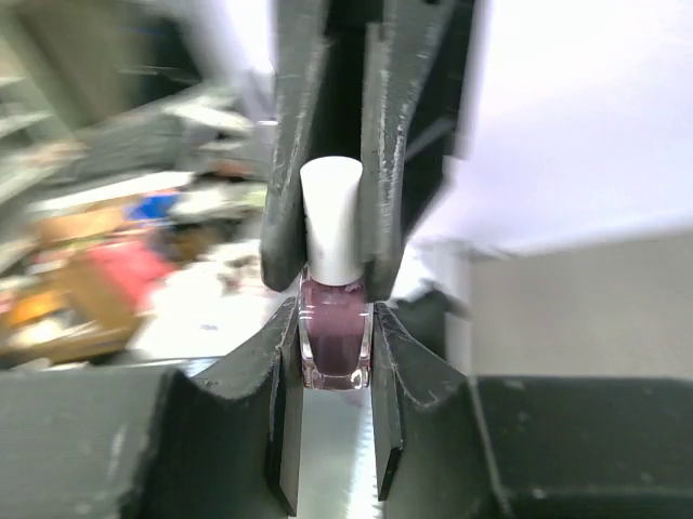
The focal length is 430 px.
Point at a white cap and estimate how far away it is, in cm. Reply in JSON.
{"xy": [330, 178], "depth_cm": 9.7}
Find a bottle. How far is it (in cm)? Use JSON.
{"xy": [336, 314], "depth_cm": 10.7}
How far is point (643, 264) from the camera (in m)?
0.635
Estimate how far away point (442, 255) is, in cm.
82.4
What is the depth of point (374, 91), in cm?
10.9
